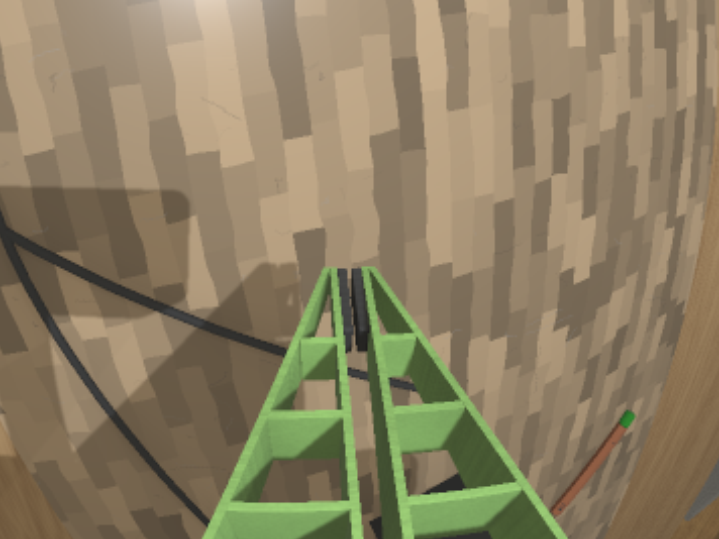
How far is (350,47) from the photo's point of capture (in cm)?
15.7

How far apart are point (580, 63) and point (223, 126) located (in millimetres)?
147

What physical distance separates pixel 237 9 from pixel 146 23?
28 millimetres

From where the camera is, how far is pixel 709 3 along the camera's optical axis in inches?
8.41

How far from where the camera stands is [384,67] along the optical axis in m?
0.164

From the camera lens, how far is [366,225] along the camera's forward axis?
7.33 inches

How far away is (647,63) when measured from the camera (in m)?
0.209

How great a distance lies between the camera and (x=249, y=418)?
20.4cm

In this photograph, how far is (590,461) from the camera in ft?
1.084

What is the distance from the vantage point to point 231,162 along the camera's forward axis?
0.158m

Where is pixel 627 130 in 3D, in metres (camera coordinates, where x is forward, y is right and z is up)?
(0.219, 0.127, 0.060)

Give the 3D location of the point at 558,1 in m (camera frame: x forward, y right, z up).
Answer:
(0.178, 0.081, 0.101)

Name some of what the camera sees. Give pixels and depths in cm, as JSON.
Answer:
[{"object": "pencil", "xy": [592, 463], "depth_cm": 32.8}]
